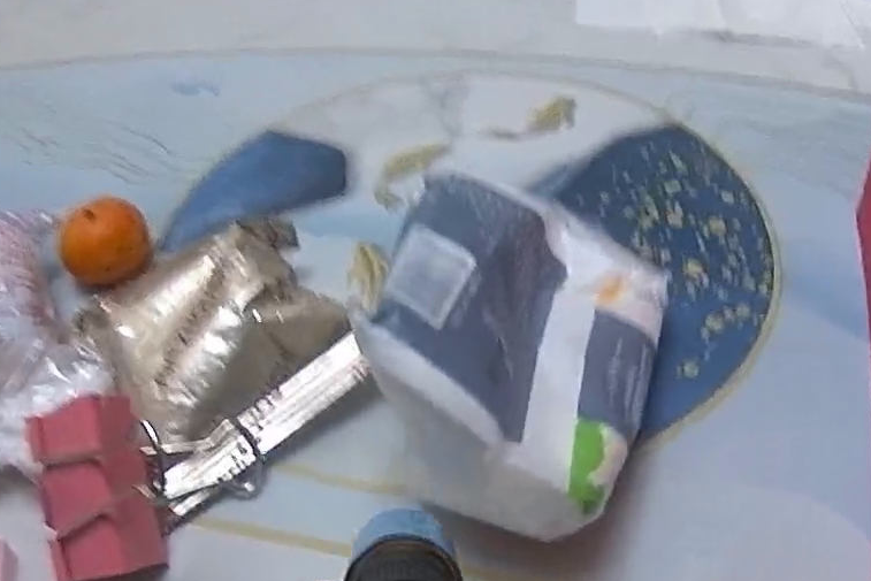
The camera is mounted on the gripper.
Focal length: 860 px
Cropping away the half of the image without the foil packet at pixel [197, 338], which half would be kept, right or left?
left
Where would you grab the pink binder clip at pixel [94, 473], its right or left side, to pull it out toward the nearest side edge of the image?
left
